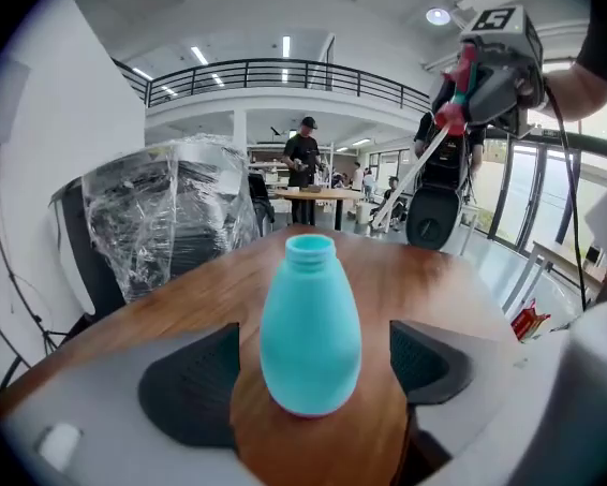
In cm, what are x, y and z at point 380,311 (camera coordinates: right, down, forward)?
(11.0, 10.1, 20.9)

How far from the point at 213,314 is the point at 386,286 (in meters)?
0.280

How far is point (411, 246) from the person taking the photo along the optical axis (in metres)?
0.420

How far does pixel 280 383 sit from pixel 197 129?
5485 millimetres

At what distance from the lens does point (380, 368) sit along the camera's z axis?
0.134 meters

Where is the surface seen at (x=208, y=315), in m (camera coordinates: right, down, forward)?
(-0.134, 0.101, 0.201)

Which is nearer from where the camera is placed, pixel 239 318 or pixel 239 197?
pixel 239 318

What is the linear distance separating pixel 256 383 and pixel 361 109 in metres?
4.190

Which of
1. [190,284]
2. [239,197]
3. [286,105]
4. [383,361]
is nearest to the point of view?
[383,361]

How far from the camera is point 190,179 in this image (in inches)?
14.95

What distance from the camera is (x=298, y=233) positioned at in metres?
0.512

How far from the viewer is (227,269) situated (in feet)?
1.027

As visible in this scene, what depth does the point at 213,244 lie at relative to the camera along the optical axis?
1.564 feet

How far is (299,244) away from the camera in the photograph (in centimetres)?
6.9

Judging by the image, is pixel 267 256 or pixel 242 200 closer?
pixel 267 256

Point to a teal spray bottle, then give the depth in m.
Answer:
[311, 324], 0.058 m

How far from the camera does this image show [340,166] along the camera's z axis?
4380mm

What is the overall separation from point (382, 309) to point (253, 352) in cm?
18.3
